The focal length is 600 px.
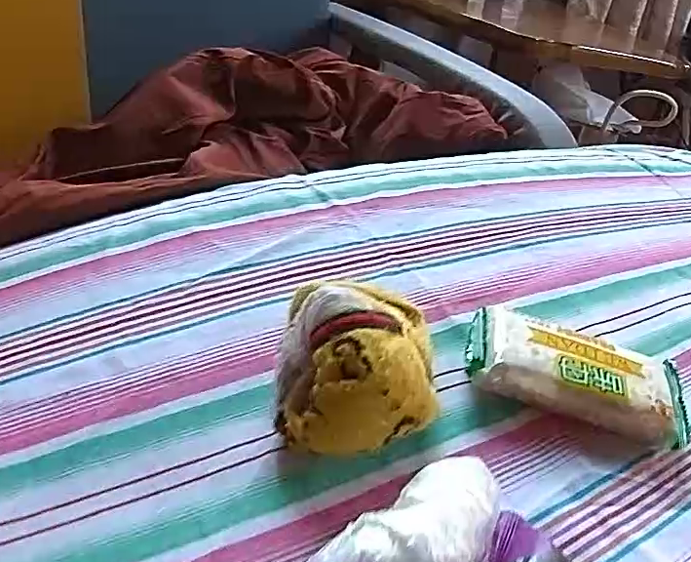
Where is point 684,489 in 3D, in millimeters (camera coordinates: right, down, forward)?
(149, 83, 219)

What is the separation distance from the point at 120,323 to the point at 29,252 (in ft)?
0.296

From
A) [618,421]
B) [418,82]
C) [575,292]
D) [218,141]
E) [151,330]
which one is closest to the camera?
[618,421]

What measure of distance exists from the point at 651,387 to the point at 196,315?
209 millimetres

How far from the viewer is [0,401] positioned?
21.5 centimetres

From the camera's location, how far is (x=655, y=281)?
351 mm

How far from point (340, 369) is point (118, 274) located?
5.89 inches

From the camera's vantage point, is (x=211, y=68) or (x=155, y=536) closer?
(x=155, y=536)

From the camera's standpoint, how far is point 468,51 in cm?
88.8

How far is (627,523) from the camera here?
0.203 metres

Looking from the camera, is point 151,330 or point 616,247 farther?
point 616,247

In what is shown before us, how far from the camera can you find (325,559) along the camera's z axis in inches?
5.95

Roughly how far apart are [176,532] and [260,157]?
1.175 ft

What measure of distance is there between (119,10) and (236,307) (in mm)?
631

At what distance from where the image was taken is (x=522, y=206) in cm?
39.7

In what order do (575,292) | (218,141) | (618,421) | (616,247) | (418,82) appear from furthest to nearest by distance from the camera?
(418,82)
(218,141)
(616,247)
(575,292)
(618,421)

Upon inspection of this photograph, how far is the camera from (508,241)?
35.6 cm

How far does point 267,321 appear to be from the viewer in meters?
0.271

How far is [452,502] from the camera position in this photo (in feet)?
0.534

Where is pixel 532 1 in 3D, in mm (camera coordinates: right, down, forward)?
(411, -664, 1231)

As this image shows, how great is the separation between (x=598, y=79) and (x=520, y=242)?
2.791ft

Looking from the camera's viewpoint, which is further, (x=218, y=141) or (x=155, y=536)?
(x=218, y=141)

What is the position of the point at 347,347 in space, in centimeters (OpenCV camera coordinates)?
(0.1, 2.2, 19.5)
